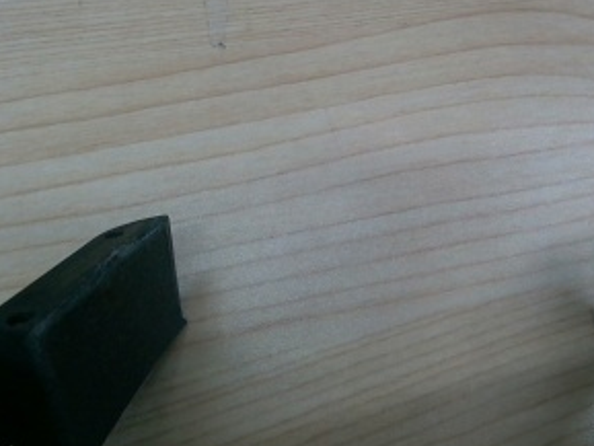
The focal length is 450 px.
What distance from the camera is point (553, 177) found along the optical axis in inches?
4.12

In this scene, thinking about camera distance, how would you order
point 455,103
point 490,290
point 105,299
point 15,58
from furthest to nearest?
point 15,58, point 455,103, point 490,290, point 105,299

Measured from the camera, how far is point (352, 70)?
125 millimetres

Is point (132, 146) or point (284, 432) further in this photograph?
point (132, 146)

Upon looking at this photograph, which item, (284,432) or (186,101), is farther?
(186,101)

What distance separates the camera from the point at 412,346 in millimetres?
92

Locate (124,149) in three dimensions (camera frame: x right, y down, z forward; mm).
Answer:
(-44, -19, 120)

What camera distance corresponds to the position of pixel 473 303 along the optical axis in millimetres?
94

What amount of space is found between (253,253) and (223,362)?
25 mm

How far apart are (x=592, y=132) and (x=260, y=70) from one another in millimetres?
92

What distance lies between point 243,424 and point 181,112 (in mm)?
80

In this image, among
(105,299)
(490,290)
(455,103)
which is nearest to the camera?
(105,299)

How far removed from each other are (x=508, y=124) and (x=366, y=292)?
60 mm

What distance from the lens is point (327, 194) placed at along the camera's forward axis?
109mm

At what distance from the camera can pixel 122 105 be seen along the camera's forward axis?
0.126 meters

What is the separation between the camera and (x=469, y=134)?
11.2 centimetres

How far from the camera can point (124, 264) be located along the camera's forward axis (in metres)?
0.073

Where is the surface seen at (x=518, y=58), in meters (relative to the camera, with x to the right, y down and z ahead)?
(0.064, -0.048, 0.122)

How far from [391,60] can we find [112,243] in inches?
3.54

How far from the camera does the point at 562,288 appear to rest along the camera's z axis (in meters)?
0.093

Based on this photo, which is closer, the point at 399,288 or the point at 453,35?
the point at 399,288

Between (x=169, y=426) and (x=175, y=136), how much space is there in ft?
0.228

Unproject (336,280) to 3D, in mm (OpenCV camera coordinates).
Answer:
(9, 13, 100)
